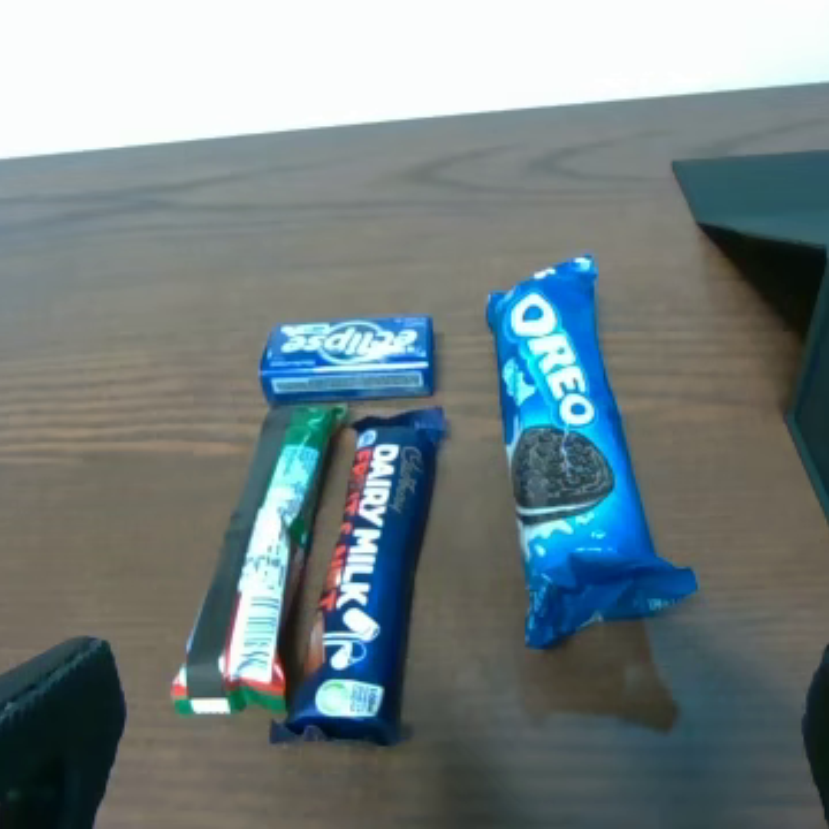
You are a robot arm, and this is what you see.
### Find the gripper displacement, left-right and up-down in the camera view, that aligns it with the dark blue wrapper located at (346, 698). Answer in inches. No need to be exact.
Left by 1 inch; down by 4 inches

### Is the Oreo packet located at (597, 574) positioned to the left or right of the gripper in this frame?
Right

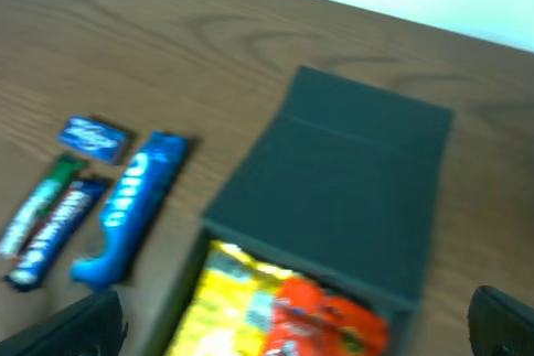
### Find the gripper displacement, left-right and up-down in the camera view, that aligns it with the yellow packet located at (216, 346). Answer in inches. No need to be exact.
Left by 3 inches; down by 8 inches

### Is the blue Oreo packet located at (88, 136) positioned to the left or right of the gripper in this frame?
Left

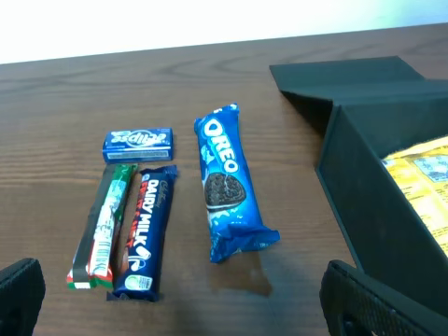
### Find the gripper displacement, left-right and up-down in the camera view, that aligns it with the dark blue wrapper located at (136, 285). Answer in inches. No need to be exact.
Left by 1 inch; down by 4 inches

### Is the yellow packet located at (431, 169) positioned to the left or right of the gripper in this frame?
Right

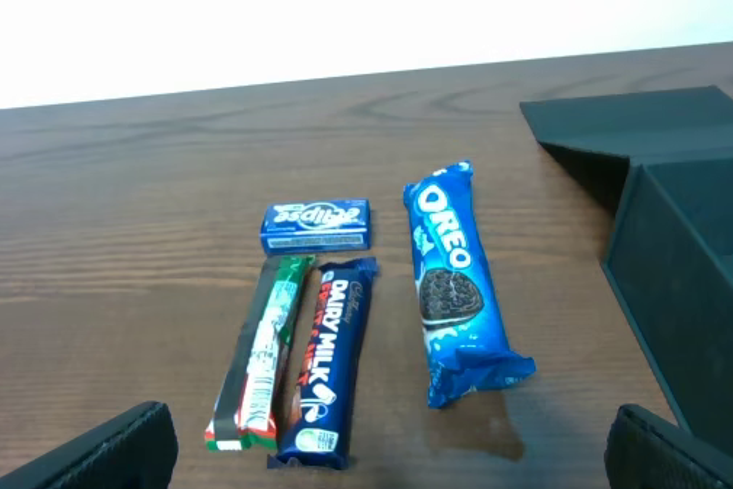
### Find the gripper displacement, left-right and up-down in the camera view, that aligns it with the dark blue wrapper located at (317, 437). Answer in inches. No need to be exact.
Left by 1 inch; down by 4 inches

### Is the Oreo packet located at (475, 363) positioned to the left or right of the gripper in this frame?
Right

